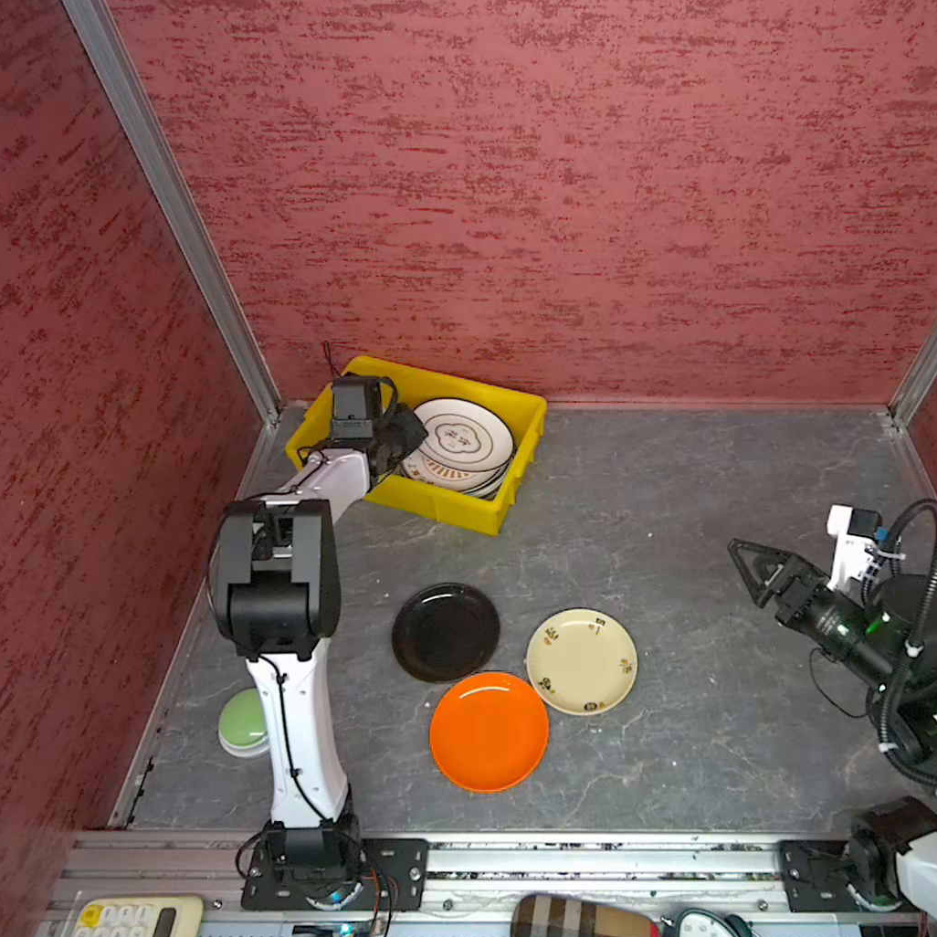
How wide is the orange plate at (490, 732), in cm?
15.1
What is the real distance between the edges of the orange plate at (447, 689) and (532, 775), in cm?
15.5
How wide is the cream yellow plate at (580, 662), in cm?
15.9
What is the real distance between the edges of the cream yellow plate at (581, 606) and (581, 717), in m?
0.151
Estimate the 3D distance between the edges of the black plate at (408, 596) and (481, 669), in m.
0.153
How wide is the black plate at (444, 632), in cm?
14.3
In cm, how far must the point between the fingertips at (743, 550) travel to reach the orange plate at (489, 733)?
39.7
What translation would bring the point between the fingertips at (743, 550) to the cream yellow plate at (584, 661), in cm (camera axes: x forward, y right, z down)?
16.1, -17.6, 17.4
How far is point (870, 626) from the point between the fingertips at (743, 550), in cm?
17.6
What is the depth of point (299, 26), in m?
0.796
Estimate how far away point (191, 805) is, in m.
0.800
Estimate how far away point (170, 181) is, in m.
0.926
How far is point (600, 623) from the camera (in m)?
0.949
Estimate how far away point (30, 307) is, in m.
0.706
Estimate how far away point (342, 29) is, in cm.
79.9
